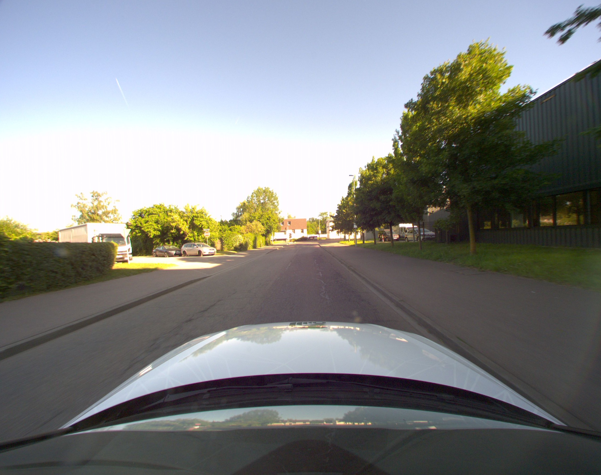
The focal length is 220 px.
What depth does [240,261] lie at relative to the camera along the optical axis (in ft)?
55.8

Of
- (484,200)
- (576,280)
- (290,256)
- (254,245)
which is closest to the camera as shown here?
(576,280)

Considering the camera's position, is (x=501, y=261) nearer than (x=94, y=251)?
Yes

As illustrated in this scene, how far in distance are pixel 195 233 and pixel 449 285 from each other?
2853 centimetres

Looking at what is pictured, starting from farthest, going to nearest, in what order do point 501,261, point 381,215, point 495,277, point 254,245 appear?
point 254,245 > point 381,215 > point 501,261 > point 495,277

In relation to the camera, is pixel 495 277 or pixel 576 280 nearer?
pixel 576 280

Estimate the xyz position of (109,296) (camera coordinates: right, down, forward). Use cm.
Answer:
(-584, 178, 674)

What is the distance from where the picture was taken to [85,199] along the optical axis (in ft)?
139

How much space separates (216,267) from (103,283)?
16.8 feet

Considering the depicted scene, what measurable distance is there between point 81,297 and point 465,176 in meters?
14.6

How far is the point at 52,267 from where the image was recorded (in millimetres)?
7845

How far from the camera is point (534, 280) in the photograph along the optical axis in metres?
5.85

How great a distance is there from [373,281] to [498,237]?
13131 mm

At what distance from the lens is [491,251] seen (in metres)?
9.80

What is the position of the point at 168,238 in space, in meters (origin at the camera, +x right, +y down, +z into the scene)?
(-18.07, 0.33, 29.93)

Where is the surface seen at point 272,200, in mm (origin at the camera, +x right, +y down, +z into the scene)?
(-8138, -8740, 56324)

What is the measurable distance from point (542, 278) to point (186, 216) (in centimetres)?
3111

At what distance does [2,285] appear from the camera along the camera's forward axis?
6.33 m

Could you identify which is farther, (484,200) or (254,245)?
(254,245)

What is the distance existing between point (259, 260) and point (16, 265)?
11.6m

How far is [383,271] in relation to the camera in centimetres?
882

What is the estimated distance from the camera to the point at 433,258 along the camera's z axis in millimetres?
11056

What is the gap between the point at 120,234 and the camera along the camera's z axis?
63.2ft
